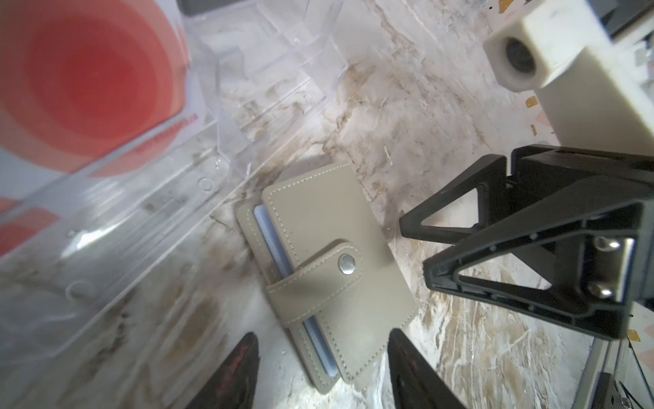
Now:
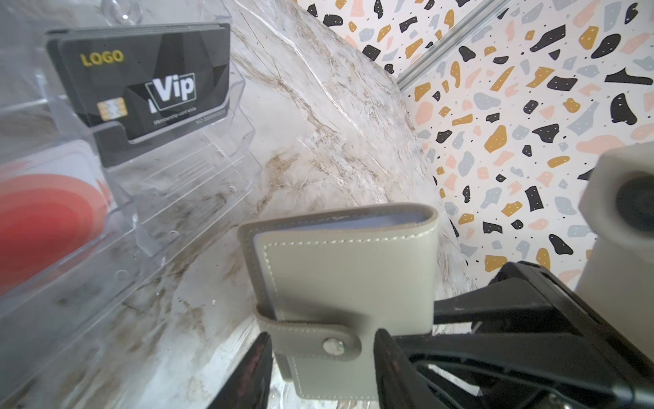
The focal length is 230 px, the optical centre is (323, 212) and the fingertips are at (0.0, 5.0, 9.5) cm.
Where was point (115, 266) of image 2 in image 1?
[199, 173]
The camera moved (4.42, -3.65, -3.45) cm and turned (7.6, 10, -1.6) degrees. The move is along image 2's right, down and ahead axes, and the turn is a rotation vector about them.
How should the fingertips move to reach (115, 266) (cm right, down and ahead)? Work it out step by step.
In image 1: (199, 173)
Lens distortion: small, but non-square pixels can throw off triangulation
Depth by eye ≈ 14.3 cm
Right of the camera ≈ -12.9 cm
Down from the camera ≈ 3.1 cm
Offset = (right, down, depth) - fingertips = (-12.9, 3.1, 14.3) - (0.0, 5.0, 9.5) = (-12.9, -1.9, 4.8) cm
Would the fingertips close on that exact spot? no
